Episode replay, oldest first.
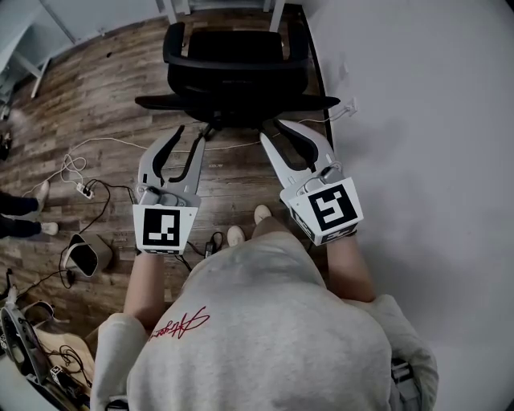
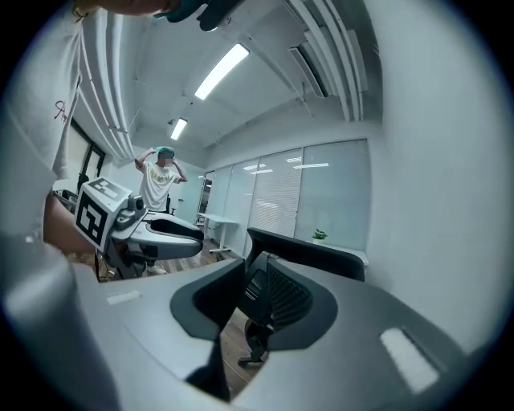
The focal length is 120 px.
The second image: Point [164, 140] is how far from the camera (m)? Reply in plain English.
That's 3.73 metres.
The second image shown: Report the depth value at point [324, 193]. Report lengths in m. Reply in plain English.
1.91 metres or so.
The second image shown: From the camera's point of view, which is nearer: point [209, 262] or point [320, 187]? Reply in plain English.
point [320, 187]
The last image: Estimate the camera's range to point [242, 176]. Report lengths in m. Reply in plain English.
The camera is 3.33 metres from point [242, 176].
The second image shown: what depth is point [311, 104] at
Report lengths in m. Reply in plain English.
2.21 metres.
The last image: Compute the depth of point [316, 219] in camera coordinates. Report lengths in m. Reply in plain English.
The depth is 1.93 metres.
